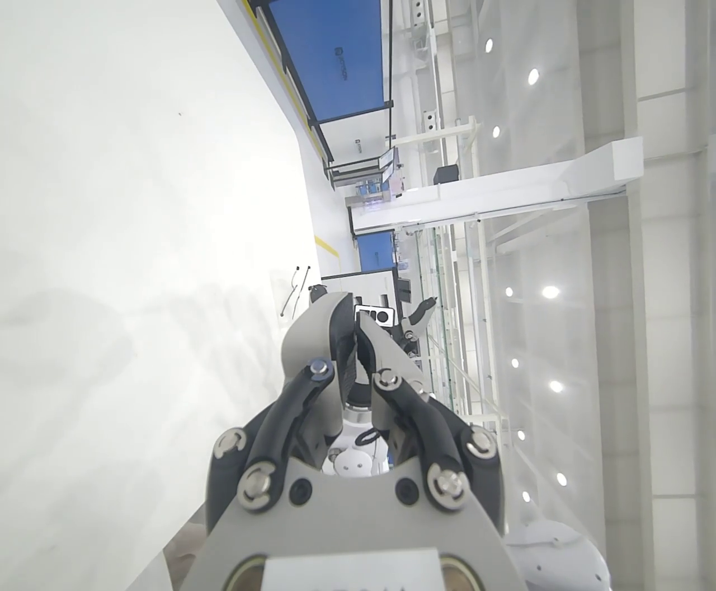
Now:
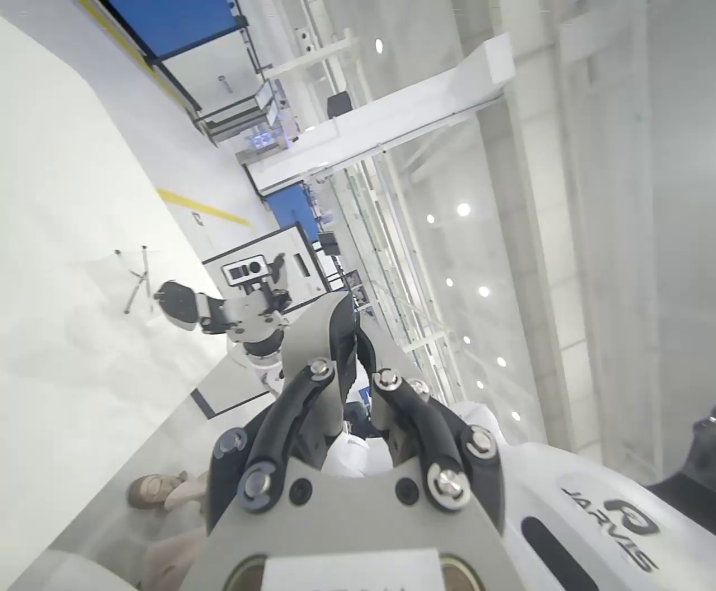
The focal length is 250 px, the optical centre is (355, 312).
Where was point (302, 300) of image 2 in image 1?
hidden
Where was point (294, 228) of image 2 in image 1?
[390, 272]
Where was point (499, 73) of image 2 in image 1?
[623, 171]
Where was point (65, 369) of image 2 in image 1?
[248, 350]
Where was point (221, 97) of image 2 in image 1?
[351, 154]
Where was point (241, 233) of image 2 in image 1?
[332, 261]
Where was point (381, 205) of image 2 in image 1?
[459, 267]
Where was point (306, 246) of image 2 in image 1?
[395, 290]
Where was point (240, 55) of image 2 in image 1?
[379, 127]
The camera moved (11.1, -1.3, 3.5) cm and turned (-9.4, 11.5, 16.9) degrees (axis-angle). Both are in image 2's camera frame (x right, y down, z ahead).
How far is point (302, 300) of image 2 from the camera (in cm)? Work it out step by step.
Match in image 1: hidden, so can't triangulate
Depth by eye ≈ 126.8 cm
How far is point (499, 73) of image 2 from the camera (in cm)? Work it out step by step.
Match in image 1: (623, 171)
Lens distortion: small
With the camera's turn undone = (623, 171) rotated by (9.4, -11.5, -16.9) degrees = (506, 75)
Shift in x = 506 − 499 = 7 px, too small to triangulate
Depth by eye ≈ 226.7 cm
